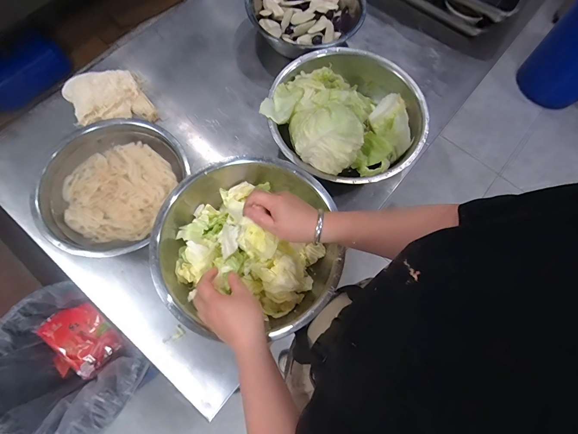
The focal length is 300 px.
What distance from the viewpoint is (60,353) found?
972 millimetres

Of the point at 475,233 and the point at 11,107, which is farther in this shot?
the point at 11,107

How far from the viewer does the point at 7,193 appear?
25.89 inches

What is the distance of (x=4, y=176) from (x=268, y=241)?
0.660 meters

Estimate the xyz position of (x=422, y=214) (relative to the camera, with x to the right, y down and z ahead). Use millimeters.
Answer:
(183, -4, 408)

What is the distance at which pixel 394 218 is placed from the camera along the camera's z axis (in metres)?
0.421

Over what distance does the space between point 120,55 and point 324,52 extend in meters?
0.584

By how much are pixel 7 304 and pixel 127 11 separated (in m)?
1.751

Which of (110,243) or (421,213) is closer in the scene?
(421,213)

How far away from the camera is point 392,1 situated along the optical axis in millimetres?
994

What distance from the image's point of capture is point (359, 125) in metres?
0.558

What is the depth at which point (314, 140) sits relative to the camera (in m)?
0.552

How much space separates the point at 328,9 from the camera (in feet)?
2.662

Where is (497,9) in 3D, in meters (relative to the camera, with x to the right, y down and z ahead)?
(0.562, -0.558, 0.800)

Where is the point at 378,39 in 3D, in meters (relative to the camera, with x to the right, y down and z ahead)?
(0.267, -0.528, 0.884)

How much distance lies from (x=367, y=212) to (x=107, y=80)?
70.7 cm

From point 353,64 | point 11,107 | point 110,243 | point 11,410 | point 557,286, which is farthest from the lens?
point 11,107

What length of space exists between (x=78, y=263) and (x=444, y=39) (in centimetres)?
121.3

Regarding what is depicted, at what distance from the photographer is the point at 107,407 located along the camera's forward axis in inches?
32.09

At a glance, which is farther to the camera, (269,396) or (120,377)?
(120,377)

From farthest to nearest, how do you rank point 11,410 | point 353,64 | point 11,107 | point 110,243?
point 11,107 > point 11,410 > point 353,64 > point 110,243

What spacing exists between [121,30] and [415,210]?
225.4 cm

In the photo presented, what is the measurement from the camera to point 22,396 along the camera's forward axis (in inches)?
35.27
